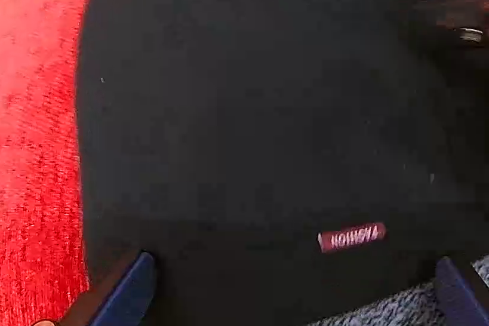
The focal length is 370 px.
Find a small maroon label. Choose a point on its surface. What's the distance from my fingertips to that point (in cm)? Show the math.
Where the fingertips would meet: pixel (295, 248), depth ≈ 13.1 cm
Small maroon label: pixel (351, 237), depth ≈ 13.3 cm
Ahead = object depth - fingertip depth = 13.3 - 13.1 = 0.2 cm
Right of the fingertips ≈ 2.1 cm
Down from the fingertips ≈ -0.3 cm
Straight-line distance = √(ahead² + right² + down²) = √(0.2² + 2.1² + (-0.3)²) = 2.1 cm
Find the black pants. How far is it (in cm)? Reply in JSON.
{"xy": [270, 102], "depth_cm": 14.5}
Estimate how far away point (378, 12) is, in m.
0.158
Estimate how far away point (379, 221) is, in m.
0.135
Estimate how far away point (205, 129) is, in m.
0.141
